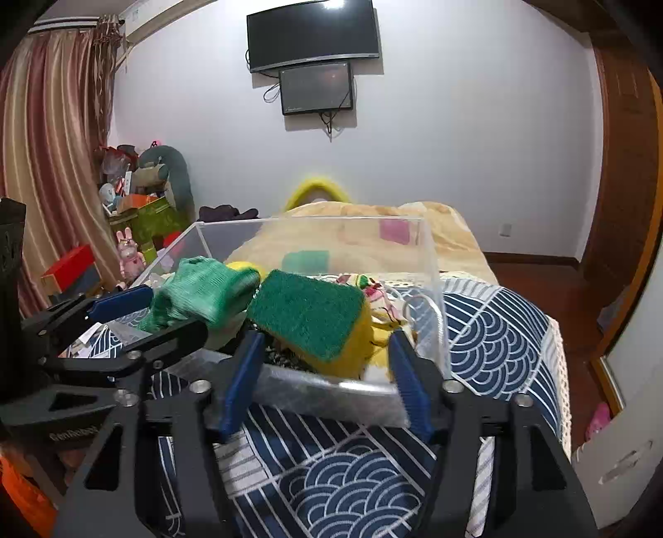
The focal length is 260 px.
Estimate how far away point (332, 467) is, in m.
0.133
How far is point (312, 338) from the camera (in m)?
0.111
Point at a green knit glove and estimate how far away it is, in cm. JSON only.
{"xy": [206, 290], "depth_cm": 14.6}
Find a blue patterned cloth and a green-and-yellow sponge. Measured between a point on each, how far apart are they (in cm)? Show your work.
Blue patterned cloth: pixel (307, 477), depth: about 12.9 cm
Green-and-yellow sponge: pixel (321, 320), depth: about 11.5 cm
Offset across the image: about 11.2 cm
Depth offset = 12.9 - 11.5 = 1.4 cm
Total distance = sqrt(offset across the image^2 + depth offset^2) = sqrt(11.2^2 + 1.4^2) = 11.3 cm
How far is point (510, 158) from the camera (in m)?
1.166
